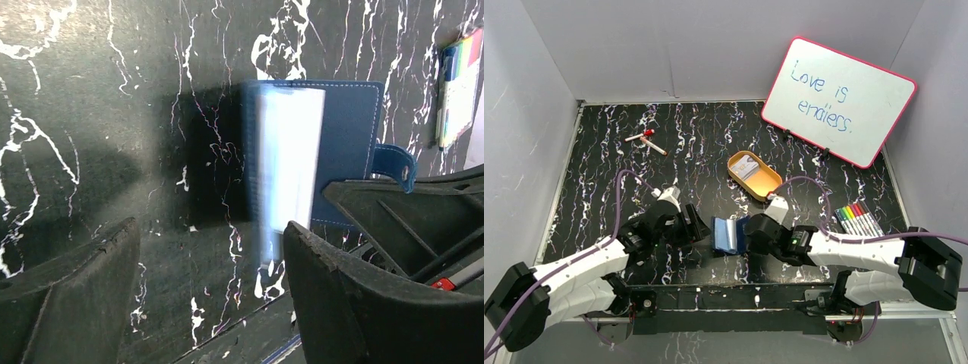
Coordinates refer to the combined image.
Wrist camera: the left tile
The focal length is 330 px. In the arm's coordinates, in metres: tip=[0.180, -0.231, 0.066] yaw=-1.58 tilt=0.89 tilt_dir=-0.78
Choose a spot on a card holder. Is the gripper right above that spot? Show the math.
Card holder: pixel (313, 152)
Where the gripper would land: (151, 197)
Offset right in the image ~ 0.078 m
Offset up in the image ~ 0.024 m
Image right, in the arm's axes = (cos(yaw), sin(yaw)) = (cos(-1.58), sin(-1.58)) = (-0.009, -1.000)
Image up, in the arm's axes = (-sin(yaw), cos(yaw)) = (1.000, -0.009)
Move = offset right * image right + offset up * image up = 0.078 * (-0.009, -1.000) + 0.024 * (1.000, -0.009) = (0.023, -0.078) m
Goal = tip + move = (0.180, -0.231) + (0.023, -0.078) = (0.203, -0.309) m
Distance to move = sqrt(0.023**2 + (-0.078)**2) = 0.081 m
Lined up (within 0.02 m)? 0.081 >= 0.02, so no
